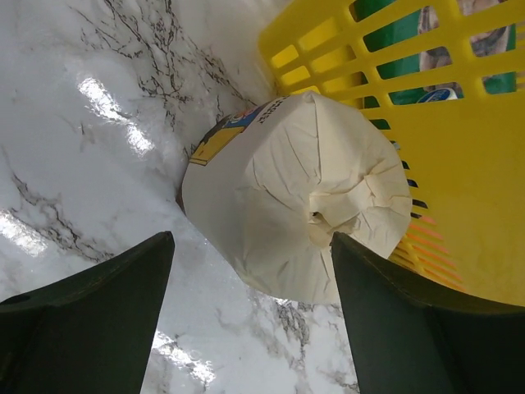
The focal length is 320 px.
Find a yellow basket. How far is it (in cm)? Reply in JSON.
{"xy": [462, 147], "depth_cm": 14.5}
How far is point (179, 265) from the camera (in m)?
0.253
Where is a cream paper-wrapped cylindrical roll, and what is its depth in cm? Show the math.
Position in the image: (292, 171)
Edge pixels: (226, 258), (374, 127)
Span in pixels = √((374 - 226)² + (258 - 127)²) = 198 px
Physical span ≈ 10.4 cm
Depth = focal length × physical span / span in pixels = 320 × 10.4 / 198 = 16.8 cm
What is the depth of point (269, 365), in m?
0.309
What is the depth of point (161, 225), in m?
0.241
